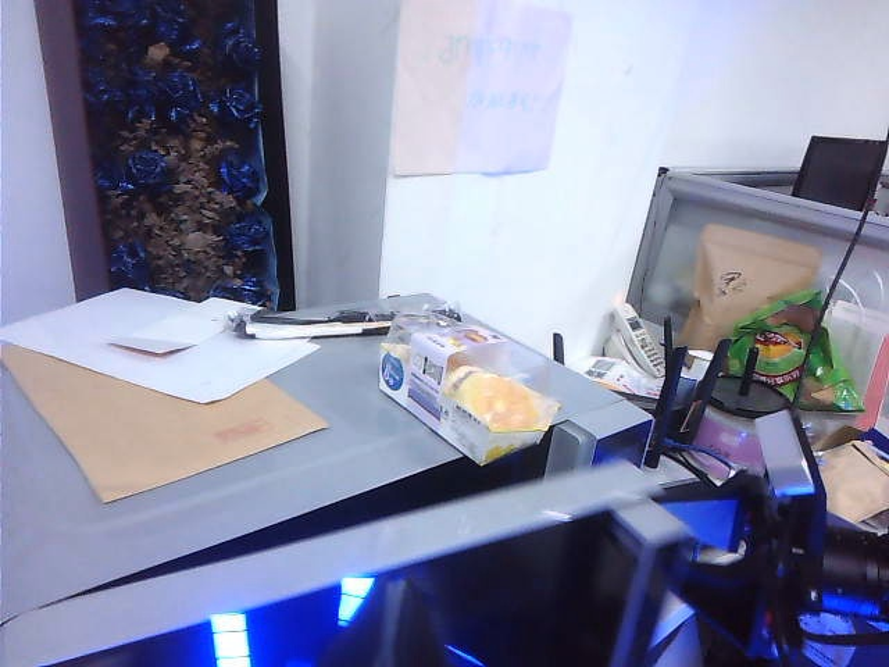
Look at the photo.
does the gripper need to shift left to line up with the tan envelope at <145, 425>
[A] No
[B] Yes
[B] Yes
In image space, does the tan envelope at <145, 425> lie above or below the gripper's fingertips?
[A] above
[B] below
[A] above
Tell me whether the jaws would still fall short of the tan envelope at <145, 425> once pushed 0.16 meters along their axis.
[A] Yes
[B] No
[A] Yes
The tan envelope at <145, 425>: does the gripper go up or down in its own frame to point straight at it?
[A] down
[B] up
[A] down
